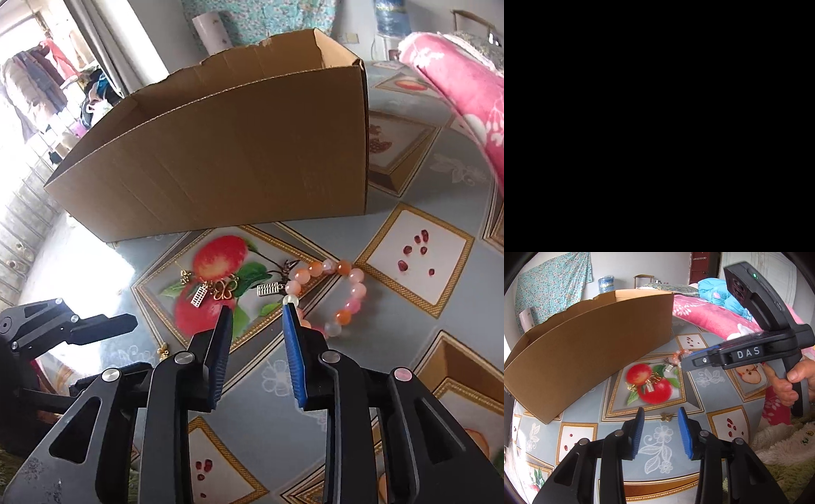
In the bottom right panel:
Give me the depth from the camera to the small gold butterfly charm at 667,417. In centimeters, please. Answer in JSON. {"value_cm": 14.4}
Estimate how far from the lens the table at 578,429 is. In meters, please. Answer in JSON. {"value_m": 0.124}
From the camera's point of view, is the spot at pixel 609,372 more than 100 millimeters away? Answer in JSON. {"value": true}
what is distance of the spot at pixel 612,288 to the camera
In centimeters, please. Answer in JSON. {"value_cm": 127.0}
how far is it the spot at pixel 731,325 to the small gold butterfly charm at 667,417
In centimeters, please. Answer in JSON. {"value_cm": 37.2}
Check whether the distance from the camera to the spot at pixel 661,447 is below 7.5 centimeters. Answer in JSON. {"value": false}
